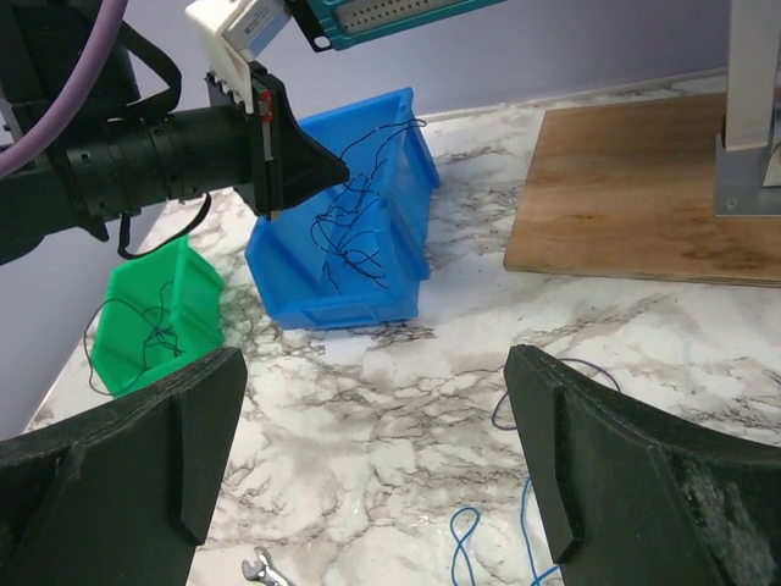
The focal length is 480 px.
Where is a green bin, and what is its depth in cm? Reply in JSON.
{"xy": [159, 324], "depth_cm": 62.1}
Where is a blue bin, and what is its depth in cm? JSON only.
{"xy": [337, 263], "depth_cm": 56.2}
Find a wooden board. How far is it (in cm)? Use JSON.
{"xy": [616, 202], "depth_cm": 44.9}
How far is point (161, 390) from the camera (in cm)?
10.4
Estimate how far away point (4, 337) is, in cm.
66.1
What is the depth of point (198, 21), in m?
0.28
